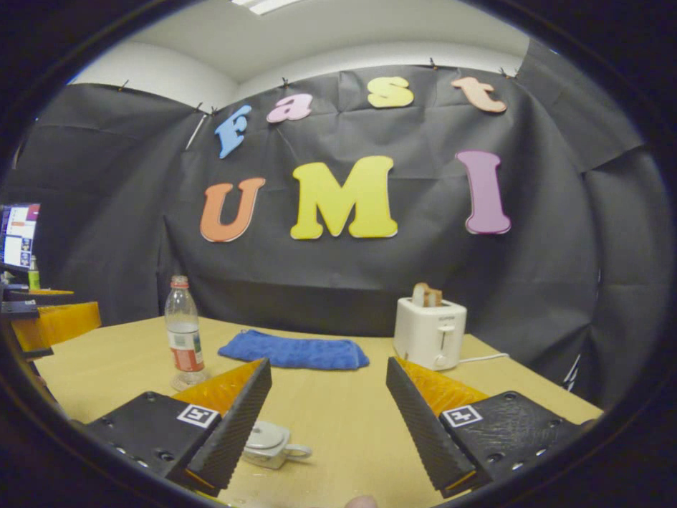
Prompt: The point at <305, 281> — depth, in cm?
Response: 80.4

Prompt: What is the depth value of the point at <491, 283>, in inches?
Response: 24.8

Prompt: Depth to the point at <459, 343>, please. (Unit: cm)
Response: 42.0

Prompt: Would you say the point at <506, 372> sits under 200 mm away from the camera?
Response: no

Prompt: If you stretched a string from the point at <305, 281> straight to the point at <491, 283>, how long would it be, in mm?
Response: 626

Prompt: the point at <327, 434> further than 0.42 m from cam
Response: no

